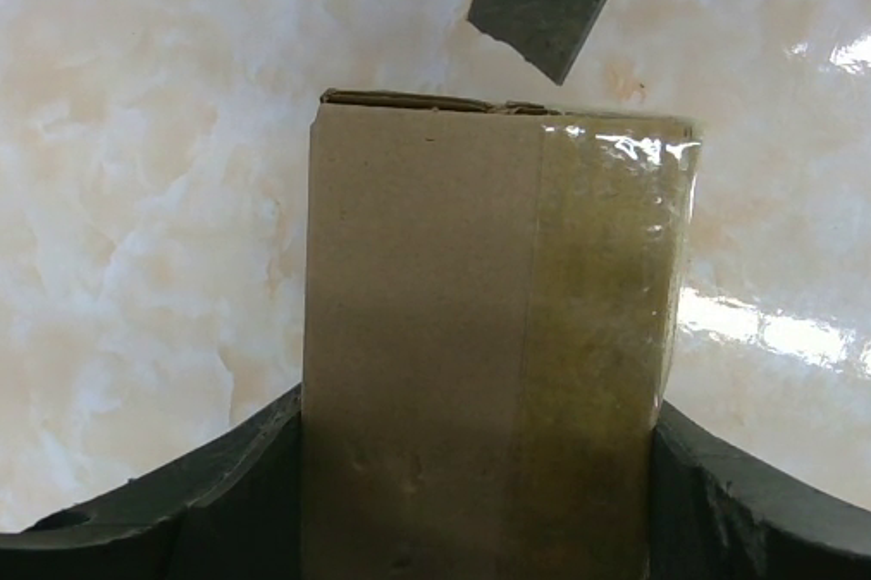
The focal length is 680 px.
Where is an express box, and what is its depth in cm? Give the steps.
Pixel: (489, 412)
Endpoints: (303, 398), (653, 428)
Apparent size = √((653 − 303)² + (428 − 398)²) = 351 px
Actual size ≈ 5.9 cm
Distance from the camera = focal length × actual size / apparent size = 680 × 5.9 / 351 = 11.4 cm
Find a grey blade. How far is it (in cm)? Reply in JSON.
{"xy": [541, 7], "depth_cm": 9.0}
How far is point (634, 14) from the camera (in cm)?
19.8
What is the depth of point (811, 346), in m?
0.20
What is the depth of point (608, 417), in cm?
10.9
